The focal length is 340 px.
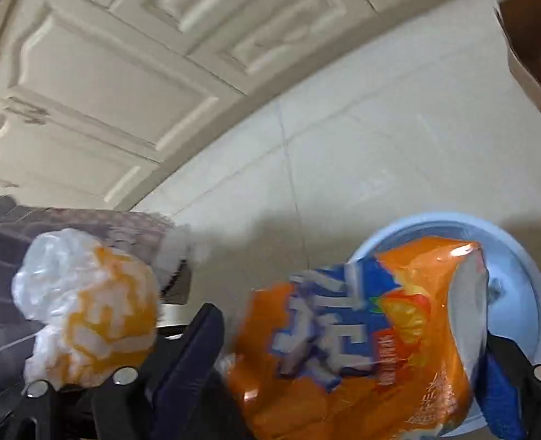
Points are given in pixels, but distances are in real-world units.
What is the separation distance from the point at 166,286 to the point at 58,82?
0.66 metres

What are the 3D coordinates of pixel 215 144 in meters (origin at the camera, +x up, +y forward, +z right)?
(0.235, 1.055, -0.178)

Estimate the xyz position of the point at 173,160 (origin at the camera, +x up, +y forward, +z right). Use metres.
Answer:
(0.196, 1.106, -0.330)

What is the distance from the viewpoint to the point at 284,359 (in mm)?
102

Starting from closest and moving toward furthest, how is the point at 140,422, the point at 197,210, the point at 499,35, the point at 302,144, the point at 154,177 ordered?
the point at 140,422 → the point at 499,35 → the point at 302,144 → the point at 197,210 → the point at 154,177

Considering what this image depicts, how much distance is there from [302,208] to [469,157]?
38.4cm

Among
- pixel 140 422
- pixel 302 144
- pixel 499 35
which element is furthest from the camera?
pixel 302 144

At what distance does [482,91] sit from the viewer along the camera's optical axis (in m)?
0.55

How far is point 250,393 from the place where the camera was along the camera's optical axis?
0.329ft

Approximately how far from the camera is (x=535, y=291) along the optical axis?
244 millimetres

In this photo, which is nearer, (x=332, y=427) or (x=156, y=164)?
(x=332, y=427)

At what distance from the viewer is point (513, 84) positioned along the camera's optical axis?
505 millimetres

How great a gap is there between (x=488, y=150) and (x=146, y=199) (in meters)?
1.17

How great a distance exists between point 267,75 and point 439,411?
861 millimetres

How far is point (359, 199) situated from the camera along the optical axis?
687 millimetres

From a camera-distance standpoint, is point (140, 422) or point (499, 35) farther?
point (499, 35)

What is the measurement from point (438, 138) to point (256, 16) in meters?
0.47

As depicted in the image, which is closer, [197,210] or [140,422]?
[140,422]

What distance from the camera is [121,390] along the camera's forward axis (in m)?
0.07

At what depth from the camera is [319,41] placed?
73.2 cm

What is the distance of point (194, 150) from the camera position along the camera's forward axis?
108.1 cm

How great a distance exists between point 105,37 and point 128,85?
16.1cm

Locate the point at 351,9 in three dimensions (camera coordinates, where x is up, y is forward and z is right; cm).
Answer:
(47.4, 64.3, 16.0)
